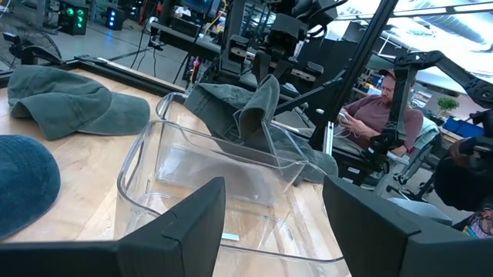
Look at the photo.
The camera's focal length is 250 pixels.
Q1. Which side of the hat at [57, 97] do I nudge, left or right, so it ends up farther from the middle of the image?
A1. right

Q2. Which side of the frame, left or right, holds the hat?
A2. left

